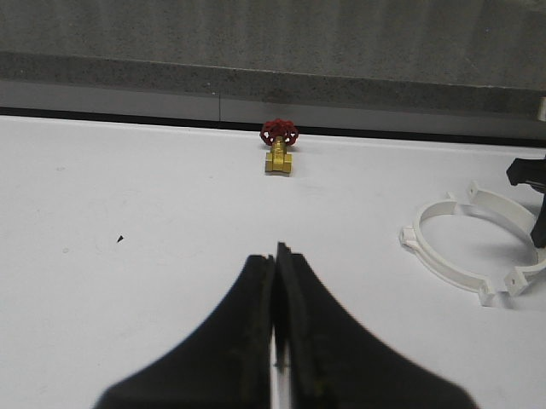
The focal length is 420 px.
Estimate the distance between the camera and pixel (40, 276). (in mm) Digits only.
394

Tell me how far into the scene pixel (9, 132) sits, measured from the camera. (in mm) Digits only.
572

pixel (429, 374) or pixel (200, 249) nearer to camera
pixel (429, 374)

Pixel (173, 118) — depth in mm? Digits only.
616

What's the depth to pixel (91, 99) in mm? Digits only.
591

From where this photo was taken, how far away is pixel (43, 319) in mm? Digits only.
360

